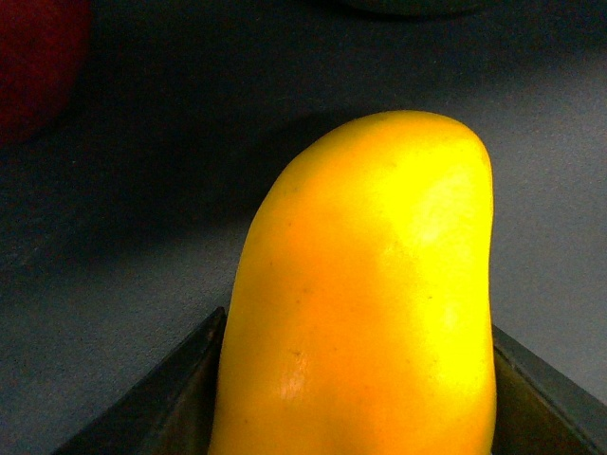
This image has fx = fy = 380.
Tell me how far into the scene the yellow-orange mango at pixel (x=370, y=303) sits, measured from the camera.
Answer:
The yellow-orange mango at pixel (x=370, y=303) is at a depth of 6.7 cm.
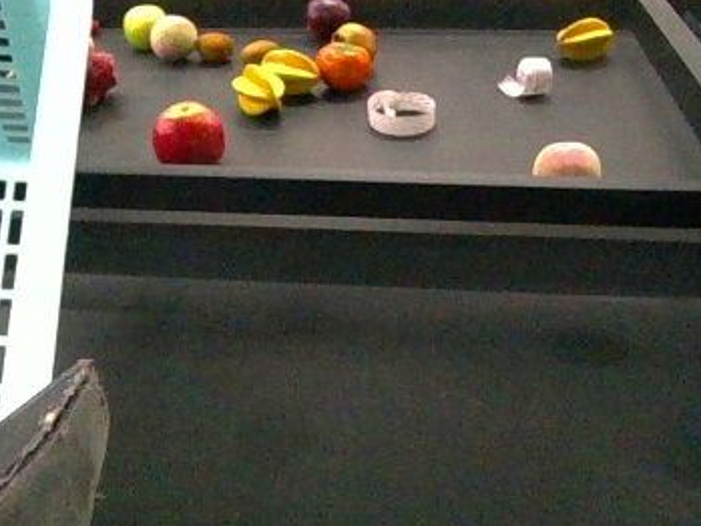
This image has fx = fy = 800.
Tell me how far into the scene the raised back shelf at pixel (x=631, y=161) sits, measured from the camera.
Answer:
The raised back shelf at pixel (x=631, y=161) is at a depth of 103.3 cm.
